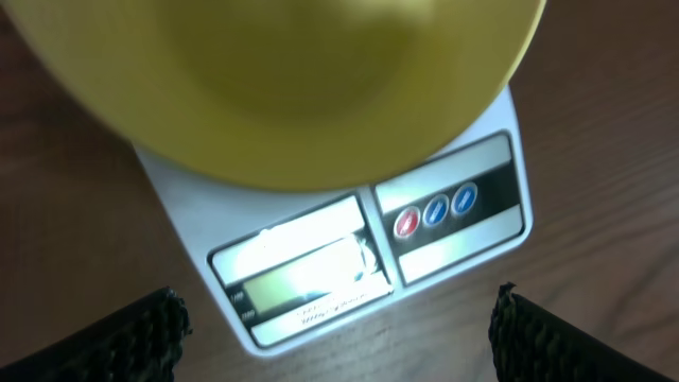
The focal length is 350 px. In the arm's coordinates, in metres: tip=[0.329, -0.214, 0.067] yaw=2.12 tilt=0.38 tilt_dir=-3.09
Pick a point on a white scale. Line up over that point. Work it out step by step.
White scale: pixel (308, 259)
Going straight down, the gripper lands at: (316, 254)
Error right in the image ≈ -0.004 m
Error up in the image ≈ -0.002 m
Image right, in the arm's axes = (cos(yaw), sin(yaw)) = (cos(2.12), sin(2.12)) = (-0.522, 0.853)
Image up, in the arm's axes = (-sin(yaw), cos(yaw)) = (-0.853, -0.522)
Move = error right · image right + error up · image up = -0.004 · (-0.522, 0.853) + (-0.002) · (-0.853, -0.522) = (0.004, -0.002) m
Target = tip + move = (0.329, -0.214) + (0.004, -0.002) = (0.333, -0.216) m
Length of the move = √(0.004² + (-0.002)²) = 0.004 m
Lined up before the move (within 0.02 m)? 0.004 < 0.02, so yes
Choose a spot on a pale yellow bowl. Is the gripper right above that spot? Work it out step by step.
Pale yellow bowl: pixel (295, 94)
Going straight down, the gripper lands at: (316, 254)
Error right in the image ≈ -0.009 m
Error up in the image ≈ 0.063 m
Image right, in the arm's axes = (cos(yaw), sin(yaw)) = (cos(2.12), sin(2.12)) = (-0.522, 0.853)
Image up, in the arm's axes = (-sin(yaw), cos(yaw)) = (-0.853, -0.522)
Move = error right · image right + error up · image up = -0.009 · (-0.522, 0.853) + 0.063 · (-0.853, -0.522) = (-0.049, -0.041) m
Target = tip + move = (0.329, -0.214) + (-0.049, -0.041) = (0.280, -0.255) m
Length of the move = √((-0.049)² + (-0.041)²) = 0.064 m
Lined up (within 0.02 m)? 0.064 ≥ 0.02, so no
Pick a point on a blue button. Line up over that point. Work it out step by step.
Blue button: pixel (463, 202)
Going straight down, the gripper lands at: (316, 254)
Error right in the image ≈ 0.068 m
Error up in the image ≈ 0.021 m
Image right, in the arm's axes = (cos(yaw), sin(yaw)) = (cos(2.12), sin(2.12)) = (-0.522, 0.853)
Image up, in the arm's axes = (-sin(yaw), cos(yaw)) = (-0.853, -0.522)
Move = error right · image right + error up · image up = 0.068 · (-0.522, 0.853) + 0.021 · (-0.853, -0.522) = (-0.053, 0.047) m
Target = tip + move = (0.329, -0.214) + (-0.053, 0.047) = (0.276, -0.167) m
Length of the move = √((-0.053)² + 0.047²) = 0.071 m
Lined up before the move (within 0.02 m)? 0.071 ≥ 0.02, so no
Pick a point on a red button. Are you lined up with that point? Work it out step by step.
Red button: pixel (406, 223)
Going straight down, the gripper lands at: (316, 254)
Error right in the image ≈ 0.041 m
Error up in the image ≈ 0.011 m
Image right, in the arm's axes = (cos(yaw), sin(yaw)) = (cos(2.12), sin(2.12)) = (-0.522, 0.853)
Image up, in the arm's axes = (-sin(yaw), cos(yaw)) = (-0.853, -0.522)
Move = error right · image right + error up · image up = 0.041 · (-0.522, 0.853) + 0.011 · (-0.853, -0.522) = (-0.031, 0.029) m
Target = tip + move = (0.329, -0.214) + (-0.031, 0.029) = (0.298, -0.185) m
Length of the move = √((-0.031)² + 0.029²) = 0.042 m
Lined up (within 0.02 m)? 0.042 ≥ 0.02, so no
